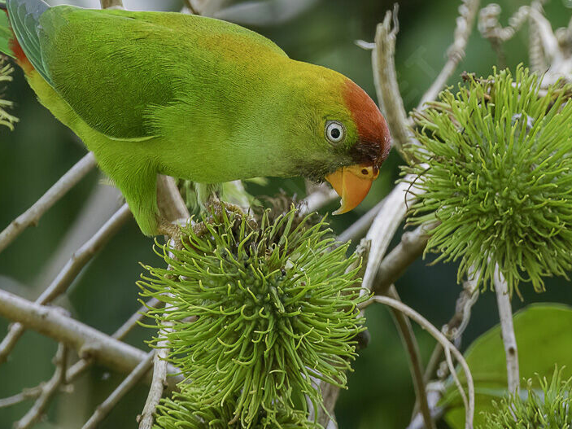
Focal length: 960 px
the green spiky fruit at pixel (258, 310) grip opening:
0.054 m
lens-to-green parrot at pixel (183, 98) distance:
0.269 m
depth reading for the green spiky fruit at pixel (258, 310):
0.226 m
